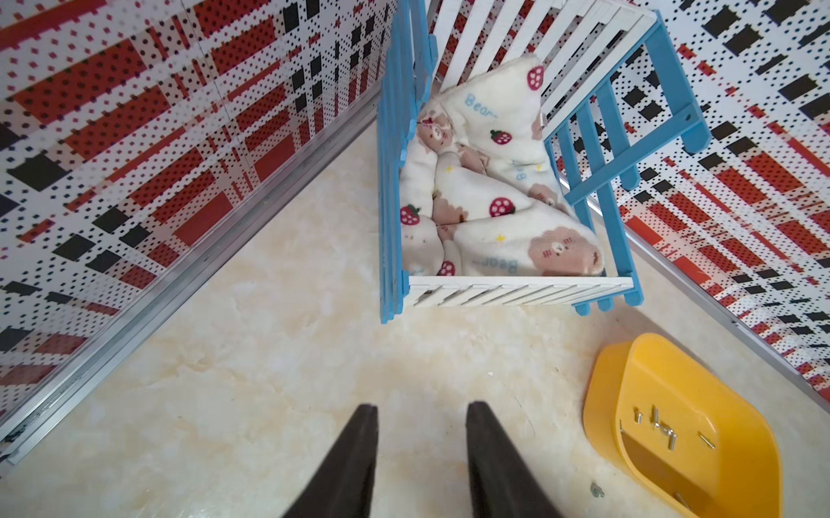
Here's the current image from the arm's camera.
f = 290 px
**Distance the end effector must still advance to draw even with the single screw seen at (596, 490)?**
5.3 inches

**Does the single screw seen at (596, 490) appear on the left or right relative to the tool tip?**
right

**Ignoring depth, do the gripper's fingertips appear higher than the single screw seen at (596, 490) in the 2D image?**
yes

